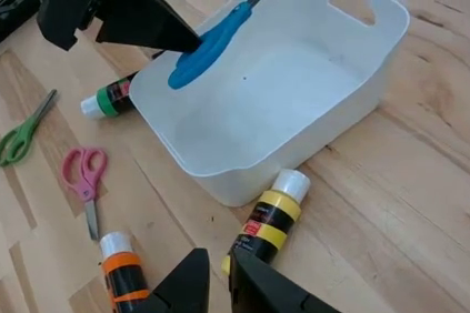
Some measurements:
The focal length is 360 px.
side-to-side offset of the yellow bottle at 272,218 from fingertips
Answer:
right by 5.6 cm
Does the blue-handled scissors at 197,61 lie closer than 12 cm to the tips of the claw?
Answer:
no
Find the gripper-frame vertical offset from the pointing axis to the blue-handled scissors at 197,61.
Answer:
up by 6.0 cm
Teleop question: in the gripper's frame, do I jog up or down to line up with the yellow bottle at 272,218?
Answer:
down
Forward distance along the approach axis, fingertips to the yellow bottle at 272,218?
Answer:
16.1 cm
